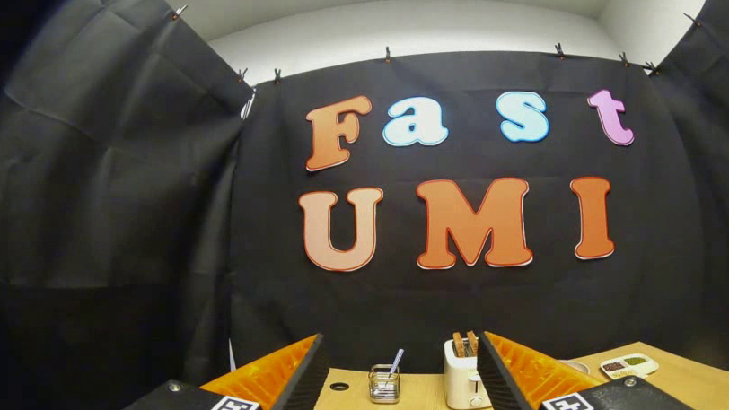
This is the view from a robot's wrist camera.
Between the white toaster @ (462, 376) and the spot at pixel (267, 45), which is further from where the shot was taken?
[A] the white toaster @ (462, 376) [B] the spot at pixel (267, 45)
[B]
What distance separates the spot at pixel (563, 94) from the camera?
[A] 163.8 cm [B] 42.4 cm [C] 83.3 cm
[C]
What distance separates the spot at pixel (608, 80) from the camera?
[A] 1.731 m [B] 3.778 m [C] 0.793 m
[C]
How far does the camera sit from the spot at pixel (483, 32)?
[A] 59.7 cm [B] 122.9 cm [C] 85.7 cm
[B]
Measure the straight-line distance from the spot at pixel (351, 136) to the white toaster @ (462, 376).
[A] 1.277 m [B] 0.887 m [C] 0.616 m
[B]
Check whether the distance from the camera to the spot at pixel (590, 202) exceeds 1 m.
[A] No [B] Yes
[A]
